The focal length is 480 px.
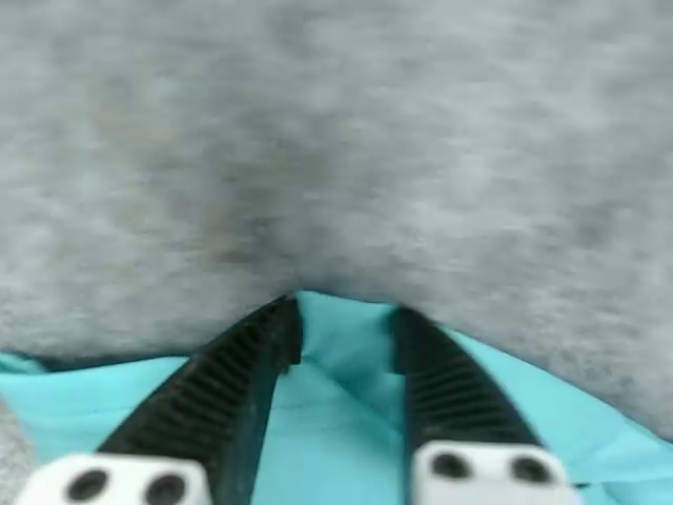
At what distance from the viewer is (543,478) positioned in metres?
0.076

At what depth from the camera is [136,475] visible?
75 mm

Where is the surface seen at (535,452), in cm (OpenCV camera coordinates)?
(3.4, 3.4, 7.9)

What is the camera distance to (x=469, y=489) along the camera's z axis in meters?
0.074

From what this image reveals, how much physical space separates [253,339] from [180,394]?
0.072 feet

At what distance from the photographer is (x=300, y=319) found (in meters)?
0.130

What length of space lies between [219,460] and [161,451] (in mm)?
10

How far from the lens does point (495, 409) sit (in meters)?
0.091

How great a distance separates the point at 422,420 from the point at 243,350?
4.2 cm

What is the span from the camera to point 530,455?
0.079 metres

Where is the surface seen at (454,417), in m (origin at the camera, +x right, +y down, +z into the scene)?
(0.023, 0.032, 0.090)

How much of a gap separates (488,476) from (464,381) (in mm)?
25

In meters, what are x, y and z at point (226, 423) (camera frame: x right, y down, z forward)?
(-0.019, 0.033, 0.089)

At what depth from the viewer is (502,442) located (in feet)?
0.273

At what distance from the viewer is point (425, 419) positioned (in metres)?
0.090

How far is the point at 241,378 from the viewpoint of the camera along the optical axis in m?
0.100

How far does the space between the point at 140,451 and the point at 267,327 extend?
4.1 centimetres
